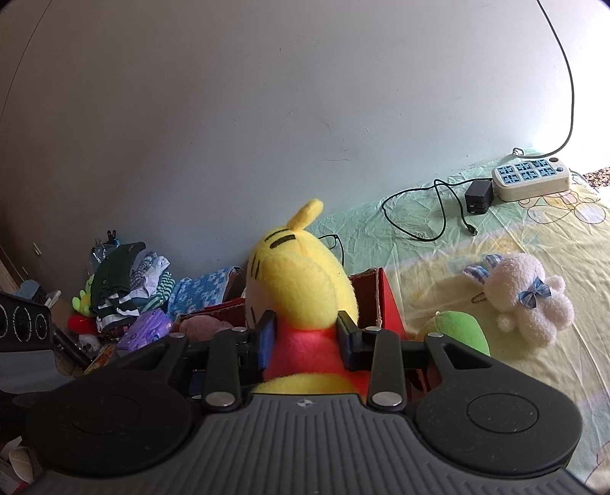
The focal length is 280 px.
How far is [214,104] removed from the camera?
23.43 inches

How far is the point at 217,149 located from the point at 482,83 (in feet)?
2.153

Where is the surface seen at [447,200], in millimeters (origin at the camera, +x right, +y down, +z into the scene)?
(287, -95, 526)

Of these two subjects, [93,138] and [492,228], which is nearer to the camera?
[492,228]

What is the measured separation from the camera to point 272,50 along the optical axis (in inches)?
19.86

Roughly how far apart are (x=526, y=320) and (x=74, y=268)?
5.500 ft

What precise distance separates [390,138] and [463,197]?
209 mm

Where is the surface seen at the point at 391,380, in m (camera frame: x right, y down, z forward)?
(0.022, 0.034, 0.064)

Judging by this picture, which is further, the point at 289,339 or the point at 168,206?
the point at 168,206

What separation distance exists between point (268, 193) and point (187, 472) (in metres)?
0.710

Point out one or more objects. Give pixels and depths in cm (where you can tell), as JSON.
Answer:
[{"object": "white bunny plush", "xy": [526, 301], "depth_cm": 23.4}, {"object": "green plush", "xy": [458, 331]}, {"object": "box", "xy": [385, 301], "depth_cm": 24.0}, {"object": "black charger", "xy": [479, 196], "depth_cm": 42.9}, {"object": "power strip", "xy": [532, 179], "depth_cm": 38.6}, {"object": "bed sheet", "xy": [534, 244], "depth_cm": 32.8}]

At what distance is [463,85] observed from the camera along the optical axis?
0.477 m

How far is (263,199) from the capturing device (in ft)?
2.400

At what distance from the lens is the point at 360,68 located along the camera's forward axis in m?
0.505

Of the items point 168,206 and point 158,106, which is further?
point 168,206

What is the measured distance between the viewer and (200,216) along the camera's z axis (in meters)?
0.795

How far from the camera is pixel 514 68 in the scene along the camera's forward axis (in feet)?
1.360

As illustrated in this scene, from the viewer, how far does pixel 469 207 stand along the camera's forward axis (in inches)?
17.80
